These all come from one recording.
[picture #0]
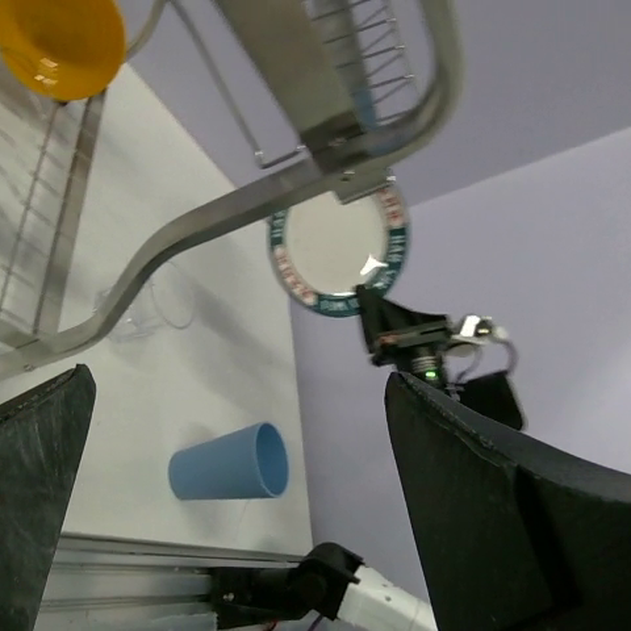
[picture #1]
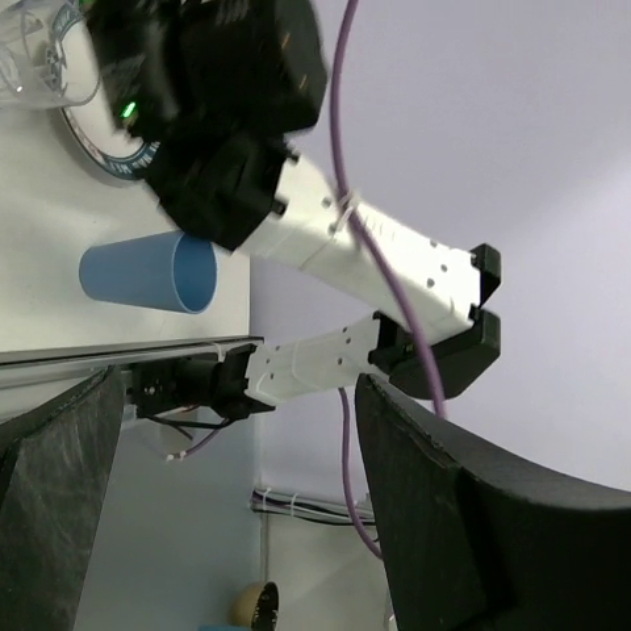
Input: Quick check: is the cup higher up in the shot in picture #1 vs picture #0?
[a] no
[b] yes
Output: b
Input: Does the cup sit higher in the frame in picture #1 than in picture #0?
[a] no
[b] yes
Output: b
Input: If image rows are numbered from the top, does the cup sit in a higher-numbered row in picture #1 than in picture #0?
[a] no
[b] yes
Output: a
